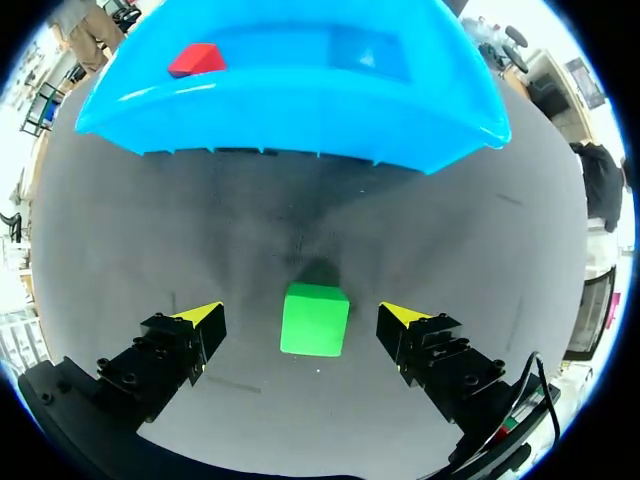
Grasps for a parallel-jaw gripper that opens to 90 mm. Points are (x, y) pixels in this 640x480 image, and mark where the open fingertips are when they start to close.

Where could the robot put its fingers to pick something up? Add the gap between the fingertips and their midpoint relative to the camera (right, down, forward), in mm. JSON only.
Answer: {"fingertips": [[266, 308], [359, 315]], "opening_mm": 52, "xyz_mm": [3, 44, 111]}

